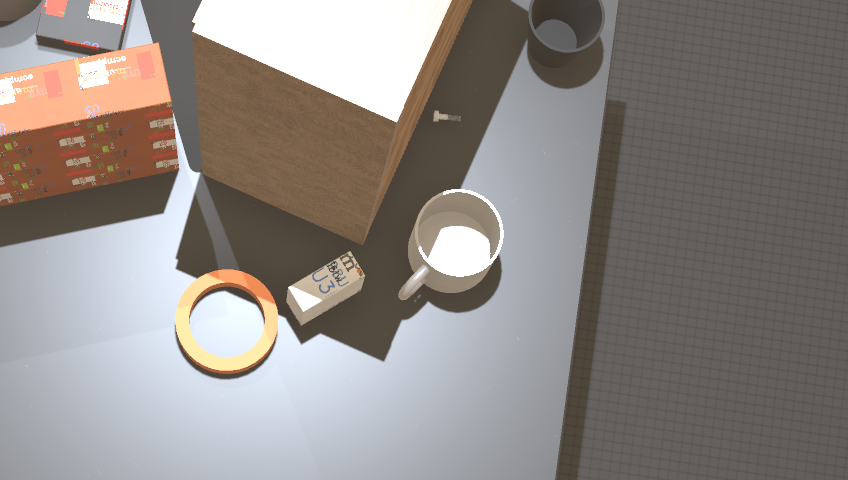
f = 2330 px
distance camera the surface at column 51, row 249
7.7 ft.
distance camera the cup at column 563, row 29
8.0 ft.
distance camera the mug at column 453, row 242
7.8 ft.
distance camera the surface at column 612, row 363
10.6 ft.
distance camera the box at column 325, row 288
7.5 ft.
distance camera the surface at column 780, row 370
10.6 ft.
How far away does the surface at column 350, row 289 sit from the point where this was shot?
7.6 ft.
